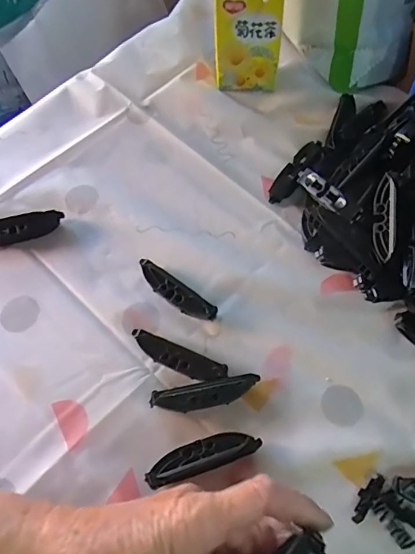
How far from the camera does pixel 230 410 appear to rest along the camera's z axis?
0.34m

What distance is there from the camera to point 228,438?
1.032 ft

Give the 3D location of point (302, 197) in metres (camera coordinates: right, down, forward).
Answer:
(0.090, -0.074, 0.409)

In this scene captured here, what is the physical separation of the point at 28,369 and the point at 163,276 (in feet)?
0.42

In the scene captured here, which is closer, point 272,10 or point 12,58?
point 272,10

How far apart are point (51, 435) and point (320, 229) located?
0.880 feet

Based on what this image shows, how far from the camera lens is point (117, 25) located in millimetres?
847

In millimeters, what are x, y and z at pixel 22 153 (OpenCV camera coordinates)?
(-186, -124, 450)

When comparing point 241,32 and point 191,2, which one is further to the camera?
point 191,2

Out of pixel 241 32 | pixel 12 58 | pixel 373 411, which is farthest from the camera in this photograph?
pixel 12 58

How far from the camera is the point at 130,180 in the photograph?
43.0 centimetres

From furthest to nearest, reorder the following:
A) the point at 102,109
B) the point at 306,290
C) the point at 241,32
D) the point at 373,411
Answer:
the point at 102,109 → the point at 241,32 → the point at 306,290 → the point at 373,411

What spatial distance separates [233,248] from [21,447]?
22.9cm

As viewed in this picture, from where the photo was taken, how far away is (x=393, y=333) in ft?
1.17

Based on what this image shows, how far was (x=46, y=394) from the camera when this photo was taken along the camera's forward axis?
0.35 meters

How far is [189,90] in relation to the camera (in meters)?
0.48

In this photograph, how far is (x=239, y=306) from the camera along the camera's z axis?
372 mm

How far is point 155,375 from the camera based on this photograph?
35.3 centimetres

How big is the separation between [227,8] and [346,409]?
1.216ft

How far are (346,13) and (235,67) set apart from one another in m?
0.12

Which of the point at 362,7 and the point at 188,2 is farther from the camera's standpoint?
the point at 188,2

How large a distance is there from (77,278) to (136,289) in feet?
0.18

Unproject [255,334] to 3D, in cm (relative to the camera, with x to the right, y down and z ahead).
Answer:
(4.0, 4.7, 36.2)
